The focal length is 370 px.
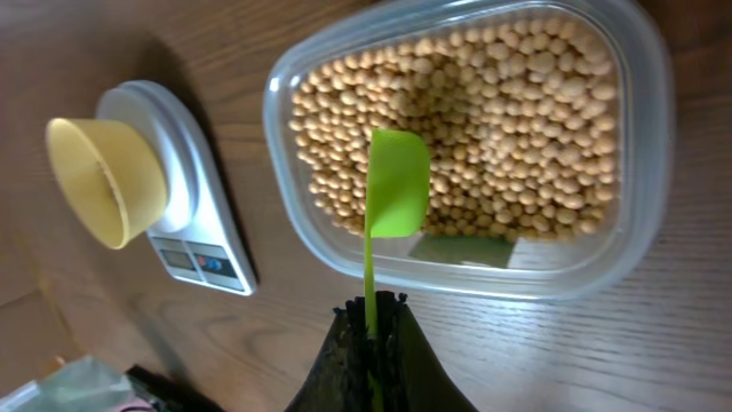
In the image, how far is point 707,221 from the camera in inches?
6.47

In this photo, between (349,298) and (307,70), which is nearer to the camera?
(307,70)

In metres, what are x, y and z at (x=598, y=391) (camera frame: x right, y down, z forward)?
(0.143, 0.114, 0.222)

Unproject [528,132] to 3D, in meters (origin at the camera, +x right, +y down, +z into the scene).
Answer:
(0.069, -0.030, 0.153)

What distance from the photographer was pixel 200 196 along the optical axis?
33.8 cm

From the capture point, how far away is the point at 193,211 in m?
0.346

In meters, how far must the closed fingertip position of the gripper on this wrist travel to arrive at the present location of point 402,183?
0.059

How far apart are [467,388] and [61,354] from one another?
1.121m

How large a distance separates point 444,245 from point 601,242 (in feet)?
0.222

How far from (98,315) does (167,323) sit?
0.312 m

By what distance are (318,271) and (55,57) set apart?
429mm

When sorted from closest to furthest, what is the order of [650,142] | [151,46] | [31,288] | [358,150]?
[650,142] < [358,150] < [151,46] < [31,288]

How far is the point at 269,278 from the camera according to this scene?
369 millimetres

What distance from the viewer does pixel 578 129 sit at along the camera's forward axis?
0.142 metres

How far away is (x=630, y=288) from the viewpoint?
0.191m

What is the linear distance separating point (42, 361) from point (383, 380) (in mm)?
1235

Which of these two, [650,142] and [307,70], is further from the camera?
[307,70]

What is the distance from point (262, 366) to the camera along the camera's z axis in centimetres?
44.5

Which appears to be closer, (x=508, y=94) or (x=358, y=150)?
(x=508, y=94)

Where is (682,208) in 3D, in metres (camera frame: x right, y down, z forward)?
(0.146, 0.002, 0.168)

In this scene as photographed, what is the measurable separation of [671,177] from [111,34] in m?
0.465

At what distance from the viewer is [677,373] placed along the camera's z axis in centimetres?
19.4

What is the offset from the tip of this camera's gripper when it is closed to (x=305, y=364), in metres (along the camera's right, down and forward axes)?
(-0.059, 0.134, 0.295)

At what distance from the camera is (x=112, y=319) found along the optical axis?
710 millimetres

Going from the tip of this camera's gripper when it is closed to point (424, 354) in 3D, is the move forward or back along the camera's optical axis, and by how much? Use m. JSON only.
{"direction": "back", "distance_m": 0.028}

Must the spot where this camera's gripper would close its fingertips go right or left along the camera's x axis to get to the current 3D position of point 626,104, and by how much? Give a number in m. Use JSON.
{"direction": "right", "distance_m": 0.081}

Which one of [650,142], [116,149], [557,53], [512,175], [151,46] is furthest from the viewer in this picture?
[151,46]
